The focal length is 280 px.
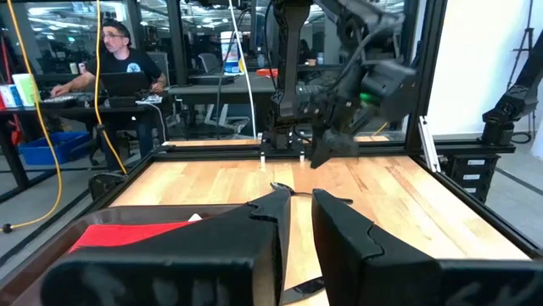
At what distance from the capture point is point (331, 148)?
48.6cm

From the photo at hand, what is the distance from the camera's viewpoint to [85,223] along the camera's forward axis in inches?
18.70

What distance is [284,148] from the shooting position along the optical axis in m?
0.772

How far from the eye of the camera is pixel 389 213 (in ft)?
1.699

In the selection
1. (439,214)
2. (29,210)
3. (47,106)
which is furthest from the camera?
(29,210)

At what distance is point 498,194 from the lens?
6.914 ft

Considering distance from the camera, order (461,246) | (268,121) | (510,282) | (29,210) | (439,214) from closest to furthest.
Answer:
(510,282), (461,246), (439,214), (268,121), (29,210)

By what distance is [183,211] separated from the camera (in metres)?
0.507

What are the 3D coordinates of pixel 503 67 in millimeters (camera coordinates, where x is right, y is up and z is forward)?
(2264, 869, 2679)

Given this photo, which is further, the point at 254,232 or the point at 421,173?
the point at 421,173

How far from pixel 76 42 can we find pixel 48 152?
53.31 inches

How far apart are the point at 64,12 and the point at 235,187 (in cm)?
386.4

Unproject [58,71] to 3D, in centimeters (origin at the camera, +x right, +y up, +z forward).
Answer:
(-260.2, 101.5, 328.8)

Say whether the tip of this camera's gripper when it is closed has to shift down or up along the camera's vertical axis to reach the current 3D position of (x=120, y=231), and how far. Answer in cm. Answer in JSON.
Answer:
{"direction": "down", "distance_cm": 10.9}

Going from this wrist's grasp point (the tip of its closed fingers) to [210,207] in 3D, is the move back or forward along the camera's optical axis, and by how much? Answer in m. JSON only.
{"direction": "forward", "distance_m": 0.403}

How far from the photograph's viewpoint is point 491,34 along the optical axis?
256.9cm

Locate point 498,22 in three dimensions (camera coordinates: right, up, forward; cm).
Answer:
(208.9, 123.8, 253.1)

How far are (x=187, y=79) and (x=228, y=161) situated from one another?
0.552 meters

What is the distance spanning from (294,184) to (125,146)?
2.519 metres

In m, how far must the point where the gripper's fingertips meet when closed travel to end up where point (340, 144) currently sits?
0.379

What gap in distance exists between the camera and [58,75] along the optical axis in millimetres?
3163

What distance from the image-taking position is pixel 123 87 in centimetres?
205.0

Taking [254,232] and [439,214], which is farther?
[439,214]

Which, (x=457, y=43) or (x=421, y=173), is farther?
(x=457, y=43)

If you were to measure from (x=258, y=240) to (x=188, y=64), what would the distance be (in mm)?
1216

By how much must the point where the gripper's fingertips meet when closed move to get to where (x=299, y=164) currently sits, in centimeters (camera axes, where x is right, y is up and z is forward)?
(5.9, -0.4, 62.8)

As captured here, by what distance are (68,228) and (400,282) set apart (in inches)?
22.04
